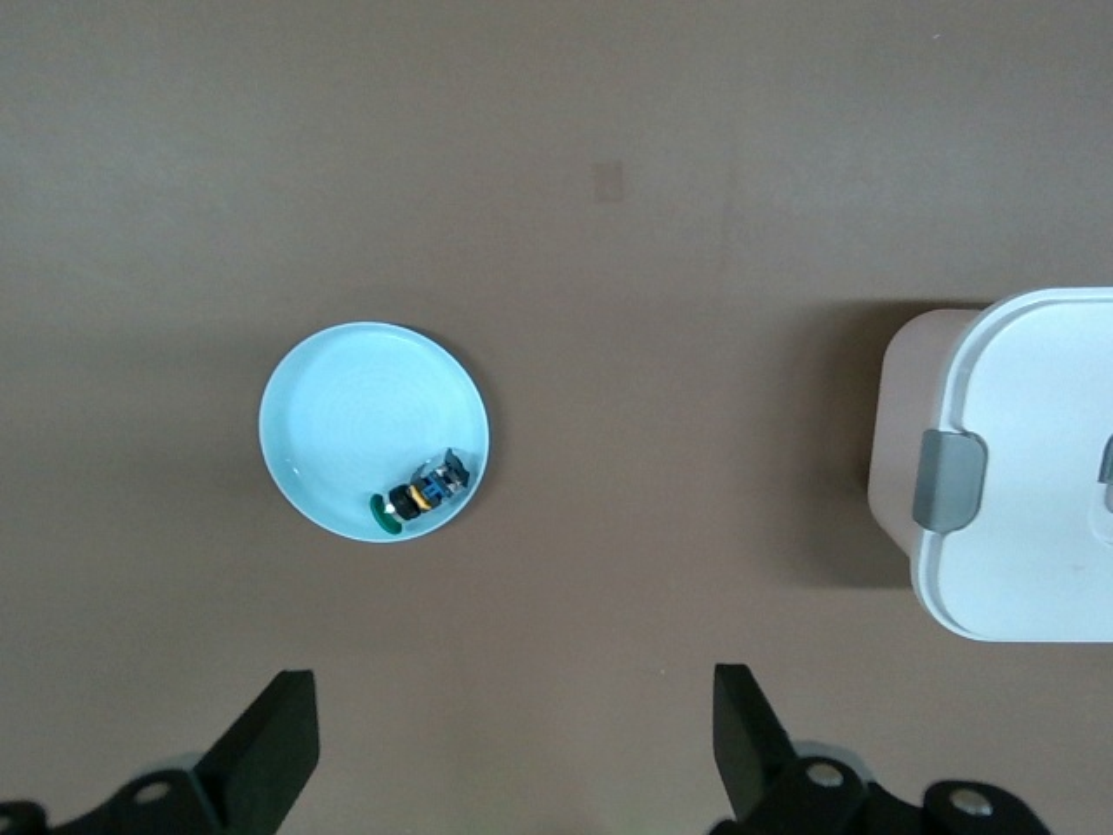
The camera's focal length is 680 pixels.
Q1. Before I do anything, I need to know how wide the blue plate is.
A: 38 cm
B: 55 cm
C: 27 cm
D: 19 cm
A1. D

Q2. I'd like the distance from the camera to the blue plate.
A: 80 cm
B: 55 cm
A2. B

